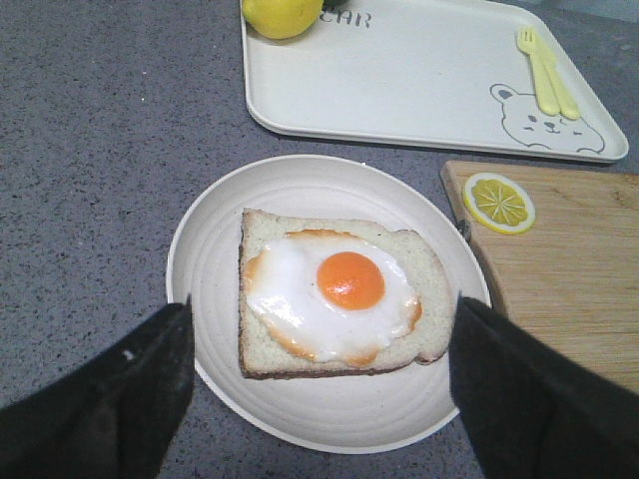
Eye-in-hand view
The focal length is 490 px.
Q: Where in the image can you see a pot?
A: I can't answer that: there isn't a pot in the photo.
Q: Give me the range from the camera to the spot at (332, 202).
A: 36.1 cm.
Q: Range to the fried egg?
A: 28.9 cm.
Q: Could you estimate how far the round white plate at (215, 259) is from the camera?
A: 30.8 cm.
Q: What's the straight distance from the spot at (553, 235) over to the spot at (158, 22)?
A: 38.6 cm.
